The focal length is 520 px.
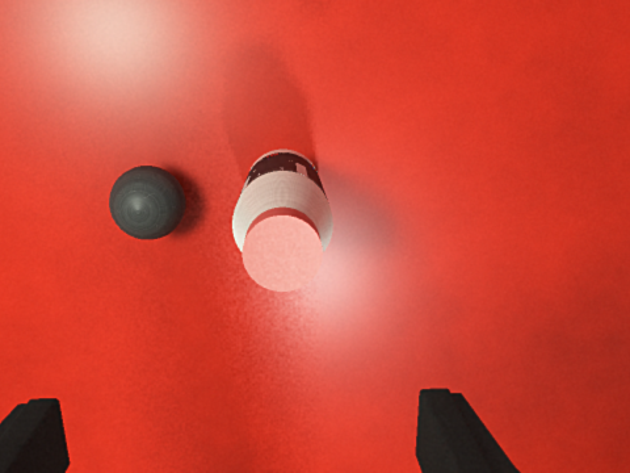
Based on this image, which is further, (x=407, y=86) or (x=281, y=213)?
(x=407, y=86)

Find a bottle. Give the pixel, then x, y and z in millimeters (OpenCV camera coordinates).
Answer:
(282,229), at (-12, -3, 190)

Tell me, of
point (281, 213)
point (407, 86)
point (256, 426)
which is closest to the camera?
point (281, 213)

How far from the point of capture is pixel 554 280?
34.6 centimetres

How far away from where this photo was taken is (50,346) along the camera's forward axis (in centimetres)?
34.0

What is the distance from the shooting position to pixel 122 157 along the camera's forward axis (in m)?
0.307

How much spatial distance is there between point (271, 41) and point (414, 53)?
8.2 cm

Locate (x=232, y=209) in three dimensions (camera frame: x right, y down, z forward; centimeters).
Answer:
(-5.1, -1.7, 32.0)

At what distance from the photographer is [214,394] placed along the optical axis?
1.172 feet

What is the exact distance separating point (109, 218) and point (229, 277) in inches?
3.27

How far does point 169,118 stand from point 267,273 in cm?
15.2

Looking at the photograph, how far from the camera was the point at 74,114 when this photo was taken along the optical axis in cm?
29.9

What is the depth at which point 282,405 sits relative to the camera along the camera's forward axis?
0.363 m

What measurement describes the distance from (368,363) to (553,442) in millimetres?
150

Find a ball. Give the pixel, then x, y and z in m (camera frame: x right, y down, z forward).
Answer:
(147, 202), at (-0.090, -0.018, 0.274)

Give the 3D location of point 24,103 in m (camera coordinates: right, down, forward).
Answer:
(-0.170, -0.078, 0.295)

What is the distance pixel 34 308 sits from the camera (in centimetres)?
33.2

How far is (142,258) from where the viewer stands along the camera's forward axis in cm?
32.6
